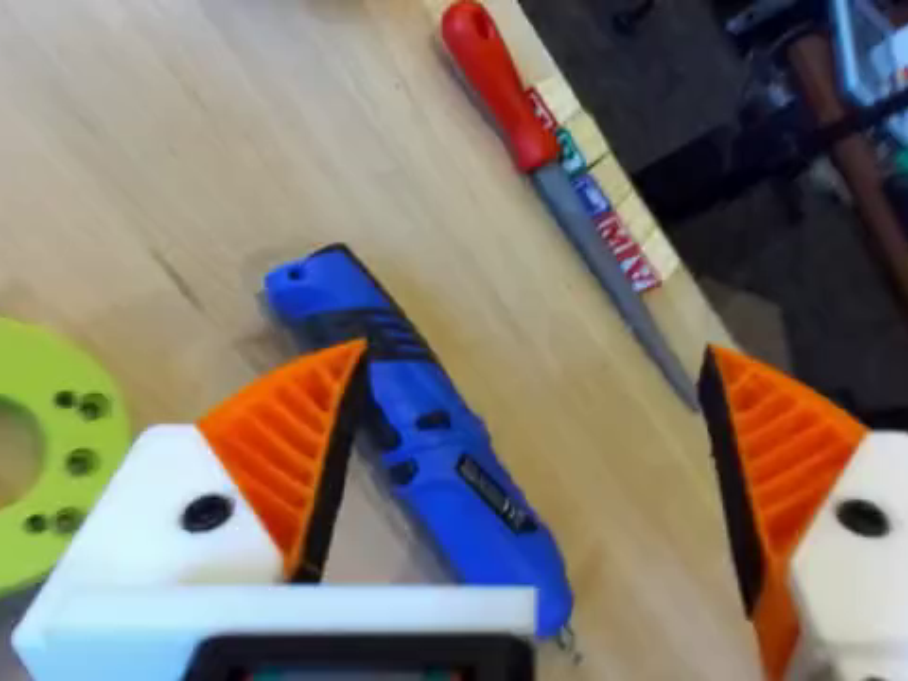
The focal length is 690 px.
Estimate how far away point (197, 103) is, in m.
0.31
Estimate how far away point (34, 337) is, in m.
0.23
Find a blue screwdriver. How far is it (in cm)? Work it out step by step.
Location: (417, 445)
Edge pixels: (304, 257), (553, 635)
Apparent size = √((553 - 304)² + (635 - 257)²) = 453 px
Actual size ≈ 19.5 cm
Distance = focal length · actual size / apparent size = 690 · 19.5 / 453 = 29.7 cm
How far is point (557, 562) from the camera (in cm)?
31.1
